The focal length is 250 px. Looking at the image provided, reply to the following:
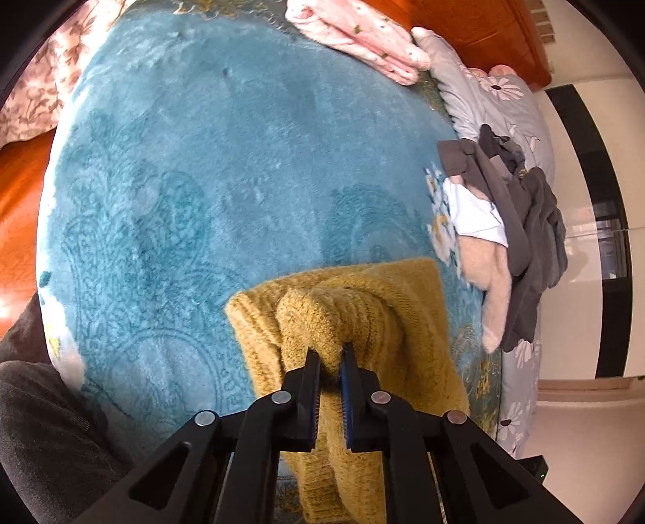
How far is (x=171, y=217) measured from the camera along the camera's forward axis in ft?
0.463

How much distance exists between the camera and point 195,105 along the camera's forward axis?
0.147 metres

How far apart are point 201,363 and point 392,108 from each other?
0.441 metres

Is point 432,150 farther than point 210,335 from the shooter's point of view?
Yes

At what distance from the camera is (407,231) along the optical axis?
0.986 feet

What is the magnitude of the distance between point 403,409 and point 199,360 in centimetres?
13.3

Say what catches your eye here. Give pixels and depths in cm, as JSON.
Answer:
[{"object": "plush teal blanket", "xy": [226, 169], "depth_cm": 16.5}, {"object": "mustard knit sweater", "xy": [407, 298], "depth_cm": 15.5}]

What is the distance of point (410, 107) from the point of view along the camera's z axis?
1.227ft

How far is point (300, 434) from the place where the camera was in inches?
2.63

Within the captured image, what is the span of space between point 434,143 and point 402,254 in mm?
308

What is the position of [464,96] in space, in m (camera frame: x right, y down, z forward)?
(0.396, -0.538, 0.472)

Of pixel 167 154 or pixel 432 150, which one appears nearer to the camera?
pixel 167 154

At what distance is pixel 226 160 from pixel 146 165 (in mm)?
65

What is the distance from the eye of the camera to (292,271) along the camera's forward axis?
0.635 ft

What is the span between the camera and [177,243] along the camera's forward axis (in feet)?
0.470

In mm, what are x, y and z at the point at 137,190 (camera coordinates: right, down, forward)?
(-130, -64, 124)

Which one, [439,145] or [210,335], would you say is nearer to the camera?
[210,335]

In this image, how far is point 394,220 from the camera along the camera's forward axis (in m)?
0.285
